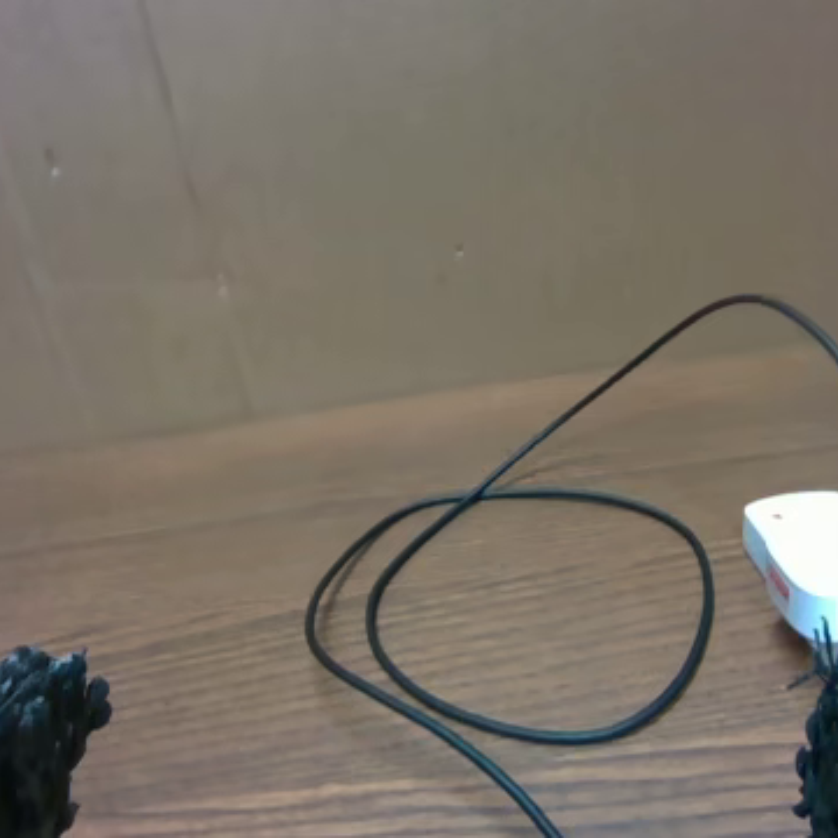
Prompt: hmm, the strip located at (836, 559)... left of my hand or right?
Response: right

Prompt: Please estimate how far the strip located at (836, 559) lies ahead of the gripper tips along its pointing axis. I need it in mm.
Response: 181

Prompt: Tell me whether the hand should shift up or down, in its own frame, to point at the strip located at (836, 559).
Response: down

